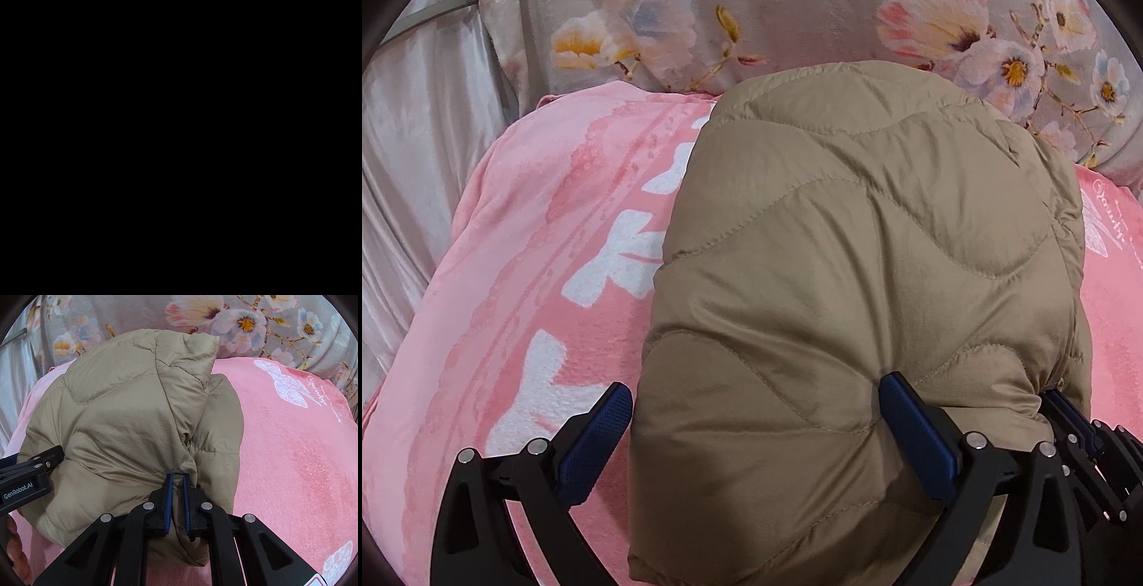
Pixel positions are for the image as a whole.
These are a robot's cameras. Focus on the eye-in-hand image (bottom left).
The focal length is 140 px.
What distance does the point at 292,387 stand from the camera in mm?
289

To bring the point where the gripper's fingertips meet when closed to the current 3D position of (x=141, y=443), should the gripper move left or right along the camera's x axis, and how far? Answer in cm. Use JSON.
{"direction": "left", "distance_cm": 2.9}

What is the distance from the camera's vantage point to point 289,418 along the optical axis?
0.20 metres

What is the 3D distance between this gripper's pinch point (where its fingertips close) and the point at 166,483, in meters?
0.03

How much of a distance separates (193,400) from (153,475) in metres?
0.07

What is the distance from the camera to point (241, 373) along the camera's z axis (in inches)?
12.13

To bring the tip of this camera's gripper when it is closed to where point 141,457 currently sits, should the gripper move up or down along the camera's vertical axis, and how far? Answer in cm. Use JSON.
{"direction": "up", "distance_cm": 2.7}

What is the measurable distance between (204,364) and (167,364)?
3.6 cm

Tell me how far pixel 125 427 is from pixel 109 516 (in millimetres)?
61

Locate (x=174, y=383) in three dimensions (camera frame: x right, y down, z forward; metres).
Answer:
(-0.005, -0.049, 0.104)

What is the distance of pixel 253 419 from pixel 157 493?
190 mm

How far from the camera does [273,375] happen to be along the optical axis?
0.33 metres

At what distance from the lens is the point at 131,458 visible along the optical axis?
0.10 metres

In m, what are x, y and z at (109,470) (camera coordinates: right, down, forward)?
(-0.054, 0.019, 0.095)

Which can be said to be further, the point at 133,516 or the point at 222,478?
the point at 222,478

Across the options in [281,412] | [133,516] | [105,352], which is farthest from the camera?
[281,412]

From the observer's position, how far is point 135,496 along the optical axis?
0.10 meters

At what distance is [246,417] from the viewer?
0.21 metres

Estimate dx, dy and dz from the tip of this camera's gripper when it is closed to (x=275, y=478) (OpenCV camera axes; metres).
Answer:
(0.111, 0.003, 0.002)

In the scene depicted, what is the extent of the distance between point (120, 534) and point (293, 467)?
0.653ft

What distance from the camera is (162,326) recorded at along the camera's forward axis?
1.045 feet

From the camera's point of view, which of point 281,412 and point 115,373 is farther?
point 281,412

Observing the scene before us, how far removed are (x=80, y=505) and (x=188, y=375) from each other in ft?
0.43

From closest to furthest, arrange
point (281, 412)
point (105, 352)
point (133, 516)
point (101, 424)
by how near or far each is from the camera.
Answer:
point (133, 516)
point (101, 424)
point (105, 352)
point (281, 412)

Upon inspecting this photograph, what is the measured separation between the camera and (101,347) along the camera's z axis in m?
0.13

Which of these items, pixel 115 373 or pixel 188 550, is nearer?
pixel 188 550

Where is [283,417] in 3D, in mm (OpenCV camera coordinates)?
(193, -52, 203)
